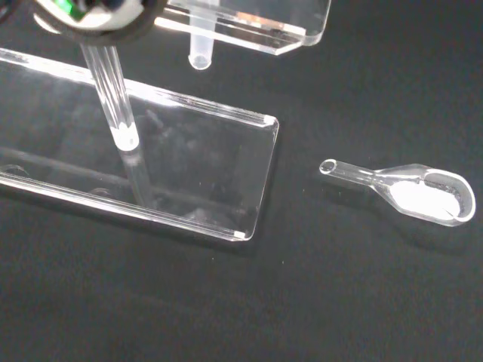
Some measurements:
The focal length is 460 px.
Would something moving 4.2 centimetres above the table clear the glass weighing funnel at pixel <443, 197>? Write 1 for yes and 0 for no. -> 1
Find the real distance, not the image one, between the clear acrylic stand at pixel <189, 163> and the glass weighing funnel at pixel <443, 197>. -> 17.6 centimetres
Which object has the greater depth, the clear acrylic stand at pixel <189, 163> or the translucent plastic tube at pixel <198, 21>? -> The clear acrylic stand
